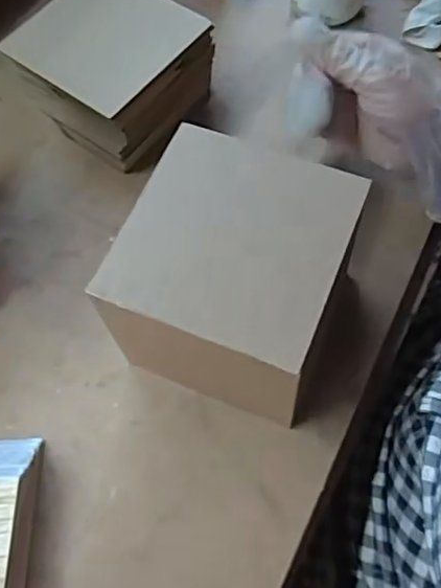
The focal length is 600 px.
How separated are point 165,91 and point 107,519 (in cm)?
27.8

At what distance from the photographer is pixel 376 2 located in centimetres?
51.5

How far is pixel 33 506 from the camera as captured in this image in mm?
358

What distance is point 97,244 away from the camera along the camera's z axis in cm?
42.8

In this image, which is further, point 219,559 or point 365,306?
point 365,306

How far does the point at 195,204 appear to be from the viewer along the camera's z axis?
12.38 inches

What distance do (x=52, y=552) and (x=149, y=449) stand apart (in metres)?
0.074

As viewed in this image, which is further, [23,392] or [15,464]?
[23,392]

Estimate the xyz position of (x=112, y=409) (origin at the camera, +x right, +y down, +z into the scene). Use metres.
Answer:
(-0.066, 0.069, 0.376)

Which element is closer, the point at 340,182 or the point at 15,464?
the point at 340,182

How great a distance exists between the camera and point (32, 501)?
1.179 ft

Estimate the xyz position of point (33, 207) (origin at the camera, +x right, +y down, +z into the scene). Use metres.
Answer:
(-0.137, -0.064, 0.445)

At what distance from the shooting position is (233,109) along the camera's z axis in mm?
495

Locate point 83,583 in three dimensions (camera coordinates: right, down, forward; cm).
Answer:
(-7.3, 15.3, 33.8)

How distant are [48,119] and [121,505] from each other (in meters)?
0.287

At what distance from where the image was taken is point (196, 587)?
0.334 meters

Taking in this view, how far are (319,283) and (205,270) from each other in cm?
5.6

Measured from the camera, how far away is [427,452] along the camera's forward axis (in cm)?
34.3

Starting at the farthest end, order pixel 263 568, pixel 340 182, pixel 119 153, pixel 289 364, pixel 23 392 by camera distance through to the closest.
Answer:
pixel 119 153 → pixel 23 392 → pixel 263 568 → pixel 340 182 → pixel 289 364

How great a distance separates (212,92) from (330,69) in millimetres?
154

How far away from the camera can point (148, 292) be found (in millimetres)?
290

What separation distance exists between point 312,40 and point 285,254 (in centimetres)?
14.3

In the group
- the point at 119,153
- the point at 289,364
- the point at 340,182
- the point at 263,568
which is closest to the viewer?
the point at 289,364
